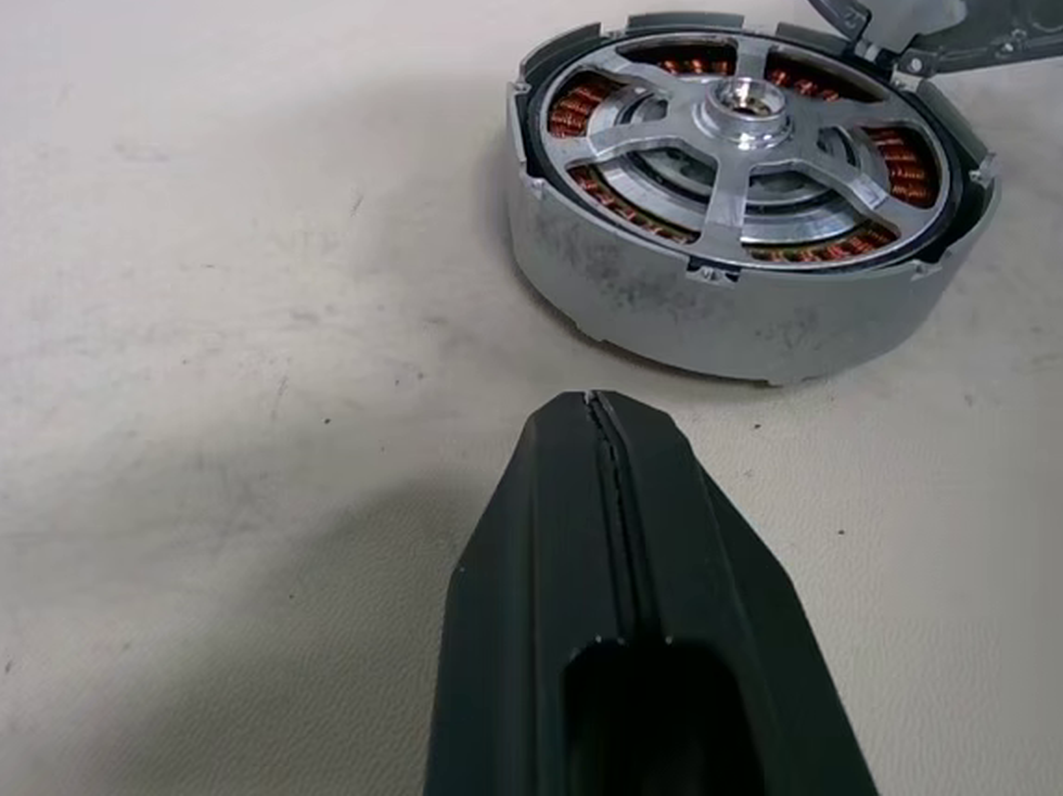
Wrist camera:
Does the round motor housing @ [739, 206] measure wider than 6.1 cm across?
yes

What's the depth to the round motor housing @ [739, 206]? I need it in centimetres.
13.0 cm

